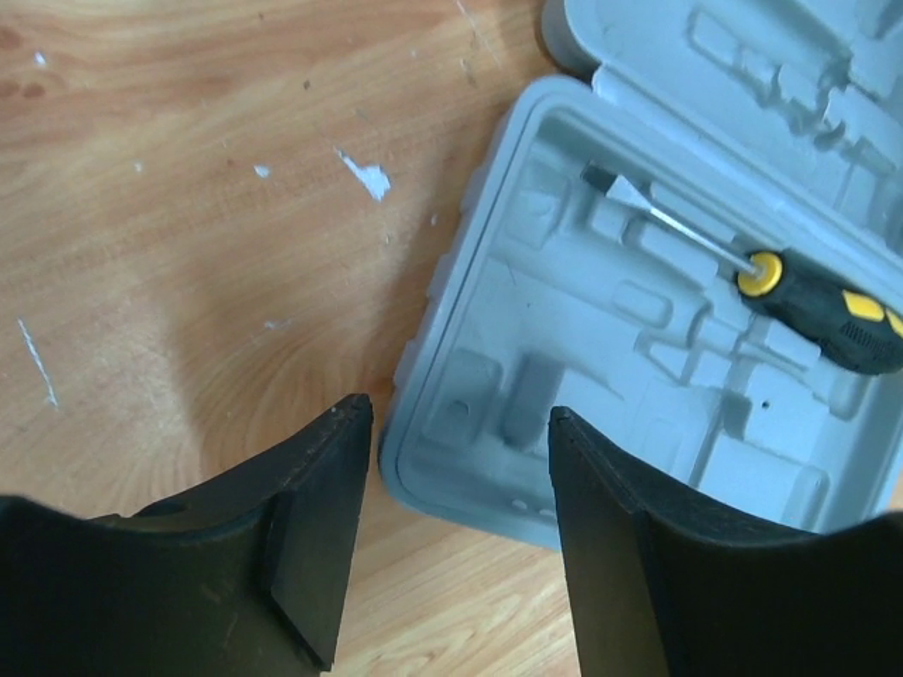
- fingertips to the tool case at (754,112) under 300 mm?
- Yep
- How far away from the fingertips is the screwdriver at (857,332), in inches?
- Around 6 in
